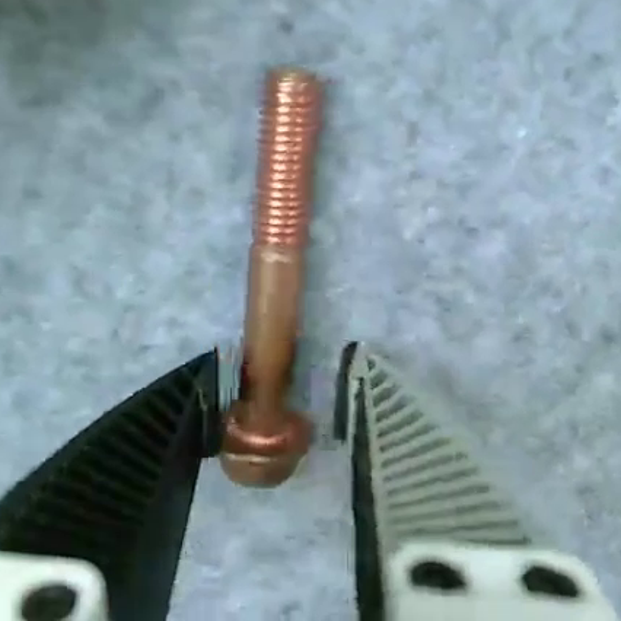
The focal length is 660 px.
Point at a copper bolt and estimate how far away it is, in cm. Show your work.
Position in the image: (266, 439)
Edges: (260, 485), (310, 73)
Span in pixels = √((310 - 260)² + (485 - 73)²) = 415 px
Physical span ≈ 7.3 cm
Depth = focal length × physical span / span in pixels = 660 × 7.3 / 415 = 11.6 cm
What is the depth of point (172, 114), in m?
0.102
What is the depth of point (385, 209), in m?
0.112
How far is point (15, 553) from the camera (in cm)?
7.8
